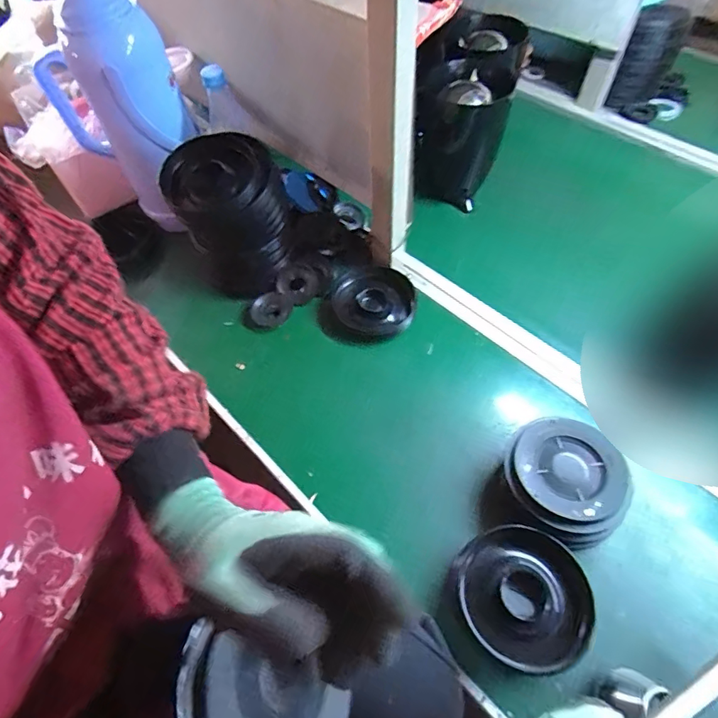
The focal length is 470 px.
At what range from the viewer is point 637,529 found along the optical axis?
0.527 metres

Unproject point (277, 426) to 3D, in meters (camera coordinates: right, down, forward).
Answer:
(-0.104, 0.085, 0.597)

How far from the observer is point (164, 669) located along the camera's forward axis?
1.224ft

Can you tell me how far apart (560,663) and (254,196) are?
59.4cm

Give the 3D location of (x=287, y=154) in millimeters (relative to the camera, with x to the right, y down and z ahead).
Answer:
(-121, -347, 782)

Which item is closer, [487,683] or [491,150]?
[487,683]

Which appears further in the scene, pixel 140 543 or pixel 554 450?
pixel 554 450

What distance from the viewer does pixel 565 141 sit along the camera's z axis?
3.042 feet

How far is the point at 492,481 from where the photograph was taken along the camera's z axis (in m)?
0.561

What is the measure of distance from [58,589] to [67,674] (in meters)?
0.106

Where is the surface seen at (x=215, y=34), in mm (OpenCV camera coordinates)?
(-229, -518, 727)

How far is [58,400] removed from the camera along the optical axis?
27.6 centimetres

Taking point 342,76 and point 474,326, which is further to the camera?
point 474,326

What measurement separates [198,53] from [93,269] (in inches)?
25.64

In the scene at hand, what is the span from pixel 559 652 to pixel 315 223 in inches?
24.58

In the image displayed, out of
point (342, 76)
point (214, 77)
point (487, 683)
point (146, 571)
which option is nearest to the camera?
point (146, 571)

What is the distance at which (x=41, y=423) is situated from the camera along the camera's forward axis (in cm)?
27.2

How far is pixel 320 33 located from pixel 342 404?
0.446 meters

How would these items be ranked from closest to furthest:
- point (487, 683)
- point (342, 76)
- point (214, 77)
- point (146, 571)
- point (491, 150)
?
point (146, 571) → point (487, 683) → point (342, 76) → point (214, 77) → point (491, 150)

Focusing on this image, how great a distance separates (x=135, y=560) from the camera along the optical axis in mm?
393

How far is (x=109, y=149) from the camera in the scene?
70.6 centimetres

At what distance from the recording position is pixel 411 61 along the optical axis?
1.560 feet

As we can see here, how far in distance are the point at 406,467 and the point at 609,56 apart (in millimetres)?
788
